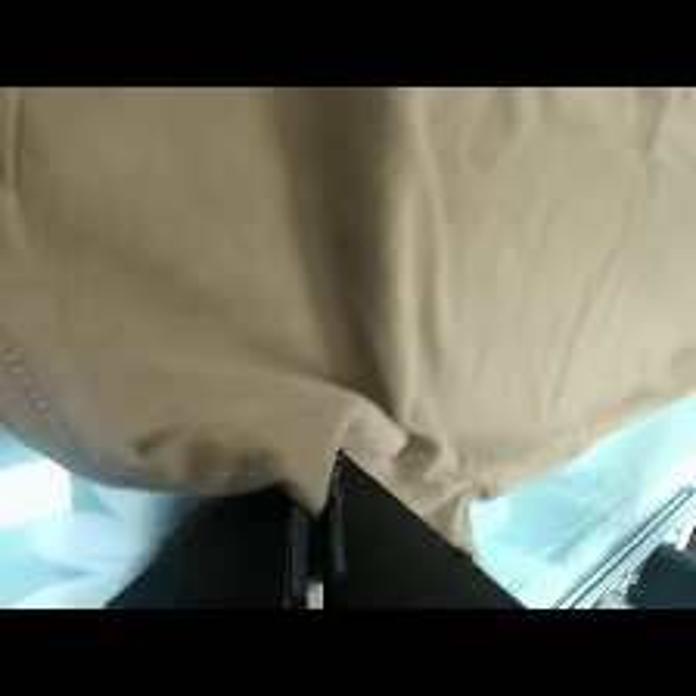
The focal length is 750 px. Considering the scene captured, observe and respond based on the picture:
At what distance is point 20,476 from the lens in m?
0.159

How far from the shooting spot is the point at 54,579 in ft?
0.574

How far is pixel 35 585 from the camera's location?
6.76 inches

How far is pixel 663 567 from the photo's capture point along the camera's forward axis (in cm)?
63.5

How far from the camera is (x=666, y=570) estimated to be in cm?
63.2

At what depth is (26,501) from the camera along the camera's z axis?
162 millimetres
